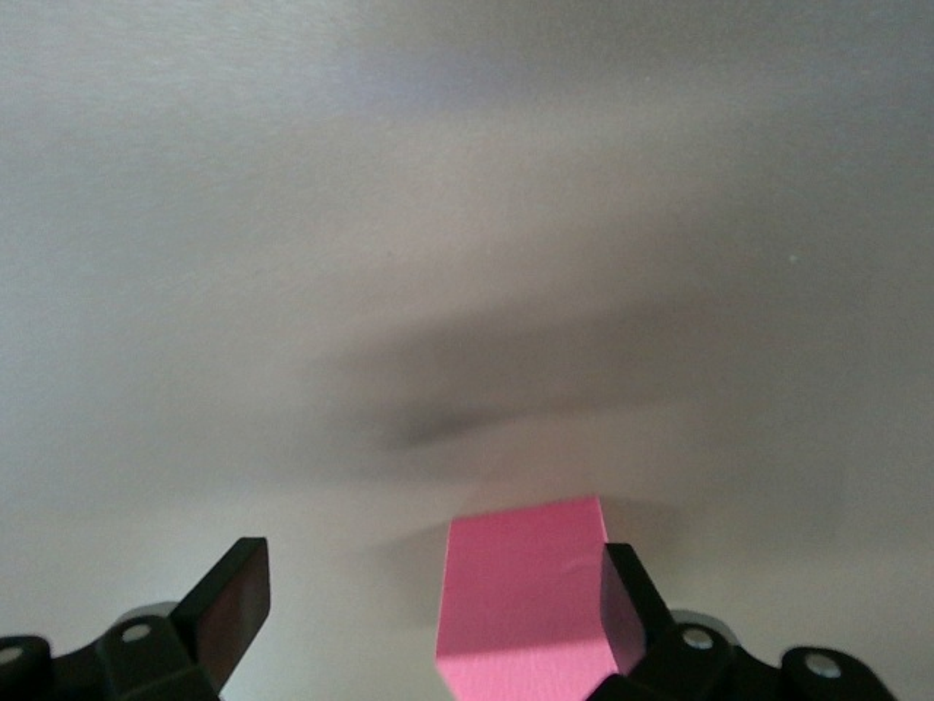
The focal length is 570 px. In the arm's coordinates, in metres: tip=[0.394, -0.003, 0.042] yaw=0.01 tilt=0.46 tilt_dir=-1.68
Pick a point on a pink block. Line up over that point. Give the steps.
Pink block: pixel (520, 631)
Where the gripper would land: (450, 457)
Error right in the image: about 0.025 m
Error up in the image: about -0.024 m
Image right, in the arm's axes = (cos(yaw), sin(yaw)) = (cos(0.01), sin(0.01)) = (1.000, 0.010)
Image up, in the arm's axes = (-sin(yaw), cos(yaw)) = (-0.010, 1.000)
Move = error right * image right + error up * image up = 0.025 * (1.000, 0.010) + (-0.024) * (-0.010, 1.000) = (0.025, -0.024) m
Target = tip + move = (0.394, -0.003) + (0.025, -0.024) = (0.419, -0.027) m
Distance to move = sqrt(0.025^2 + (-0.024)^2) = 0.035 m
Lined up to begin with (within 0.02 m)? 0.035 >= 0.02, so no
